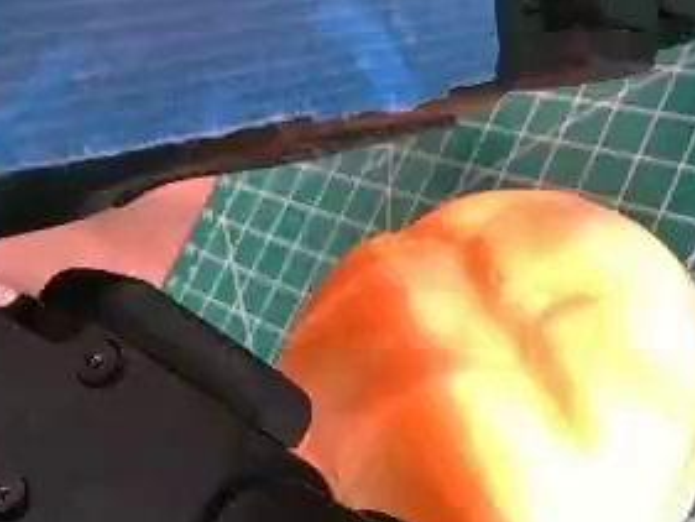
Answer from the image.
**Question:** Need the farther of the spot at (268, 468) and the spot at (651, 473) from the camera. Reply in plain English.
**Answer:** In this photo, of the spot at (268, 468) and the spot at (651, 473), the more distant one is the spot at (651, 473).

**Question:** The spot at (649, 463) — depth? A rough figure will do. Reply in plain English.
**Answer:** The spot at (649, 463) appears at a camera distance of 114 millimeters.

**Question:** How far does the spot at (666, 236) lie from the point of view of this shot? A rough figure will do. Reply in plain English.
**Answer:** The spot at (666, 236) is at a depth of 172 millimeters.

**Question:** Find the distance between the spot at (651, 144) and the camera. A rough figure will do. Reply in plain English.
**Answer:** The camera sees the spot at (651, 144) at a depth of 182 millimeters.

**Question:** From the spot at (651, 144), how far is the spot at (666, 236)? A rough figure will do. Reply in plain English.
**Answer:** The segment joining the spot at (651, 144) and the spot at (666, 236) has a length of 20 millimeters.

